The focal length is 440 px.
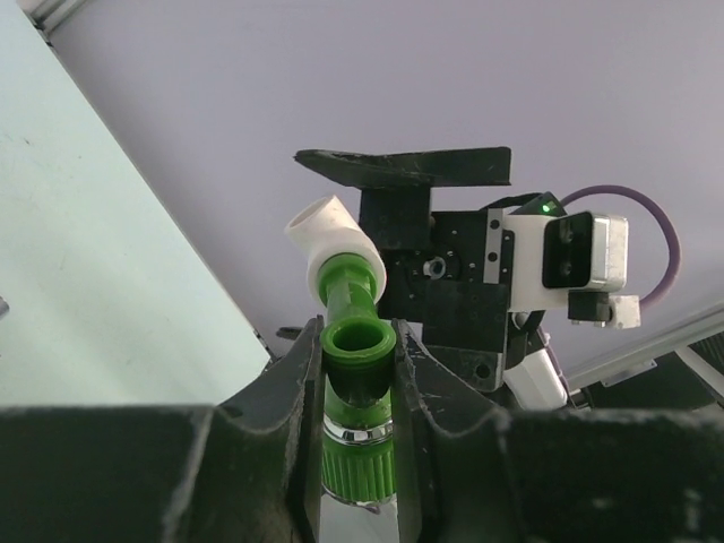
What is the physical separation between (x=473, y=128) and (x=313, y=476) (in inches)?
28.38

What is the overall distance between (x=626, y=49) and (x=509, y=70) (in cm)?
17.4

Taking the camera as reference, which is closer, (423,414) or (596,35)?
(423,414)

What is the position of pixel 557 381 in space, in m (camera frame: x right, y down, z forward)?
(0.218, 0.122, 0.502)

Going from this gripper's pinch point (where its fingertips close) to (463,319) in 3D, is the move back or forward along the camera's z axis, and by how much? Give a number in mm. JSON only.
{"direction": "forward", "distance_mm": 112}

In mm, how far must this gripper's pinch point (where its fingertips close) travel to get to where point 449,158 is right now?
151

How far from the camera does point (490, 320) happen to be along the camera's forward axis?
0.25 meters

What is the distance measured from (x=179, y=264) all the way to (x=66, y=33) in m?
0.45

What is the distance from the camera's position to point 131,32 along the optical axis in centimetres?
74.0

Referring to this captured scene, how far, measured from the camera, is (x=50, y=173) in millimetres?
575

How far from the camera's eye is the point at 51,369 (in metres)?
0.45

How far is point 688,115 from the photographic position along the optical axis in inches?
27.21

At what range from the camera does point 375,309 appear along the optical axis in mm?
161

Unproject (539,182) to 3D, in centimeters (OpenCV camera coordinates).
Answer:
(29.5, -15.7, 74.9)

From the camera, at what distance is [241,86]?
75.1 centimetres

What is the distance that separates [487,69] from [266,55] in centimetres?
36.2

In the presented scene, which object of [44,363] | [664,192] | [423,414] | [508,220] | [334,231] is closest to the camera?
[423,414]

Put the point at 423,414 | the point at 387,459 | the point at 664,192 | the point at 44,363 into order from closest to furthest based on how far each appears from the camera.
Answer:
the point at 423,414 → the point at 387,459 → the point at 44,363 → the point at 664,192

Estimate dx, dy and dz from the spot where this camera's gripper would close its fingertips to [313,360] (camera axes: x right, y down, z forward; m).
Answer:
(-0.011, 0.004, -0.039)

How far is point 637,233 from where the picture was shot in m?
0.76

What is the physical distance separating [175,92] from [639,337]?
3.128ft

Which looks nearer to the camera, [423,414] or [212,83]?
[423,414]

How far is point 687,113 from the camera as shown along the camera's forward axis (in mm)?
690

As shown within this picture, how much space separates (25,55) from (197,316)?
17.75 inches

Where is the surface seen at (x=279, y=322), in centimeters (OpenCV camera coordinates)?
(-17.3, 9.7, 89.0)

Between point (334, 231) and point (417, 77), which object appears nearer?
point (334, 231)

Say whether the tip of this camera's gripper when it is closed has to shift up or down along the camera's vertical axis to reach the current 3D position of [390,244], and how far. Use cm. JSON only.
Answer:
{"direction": "up", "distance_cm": 3.8}
